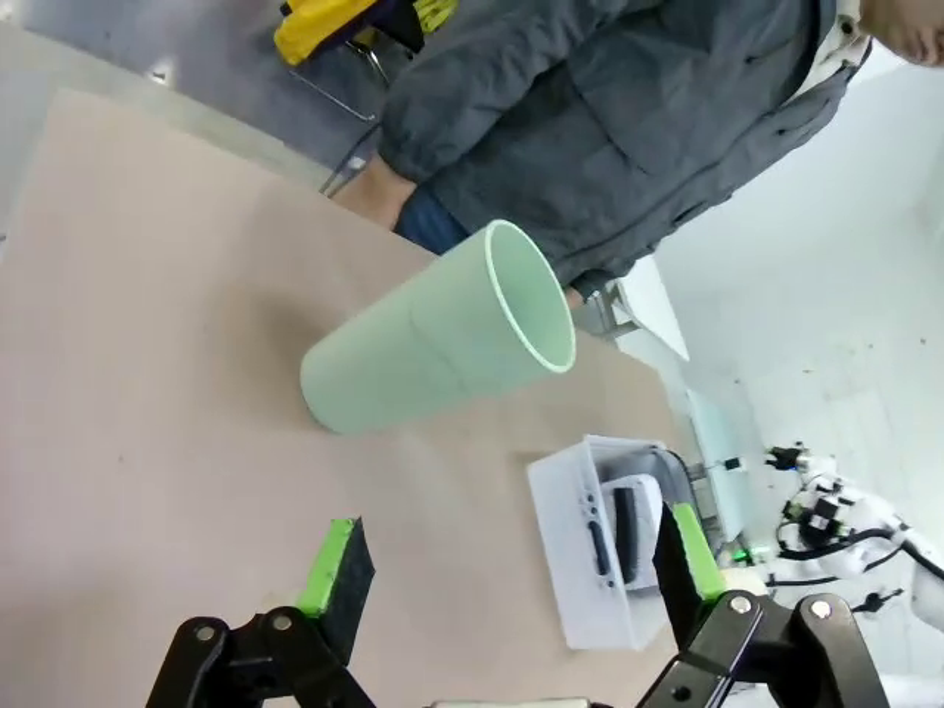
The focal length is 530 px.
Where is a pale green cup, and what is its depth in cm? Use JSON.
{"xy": [480, 325], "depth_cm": 25.3}
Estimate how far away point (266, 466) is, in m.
0.294
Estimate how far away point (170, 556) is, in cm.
22.4
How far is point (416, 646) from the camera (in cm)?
33.0
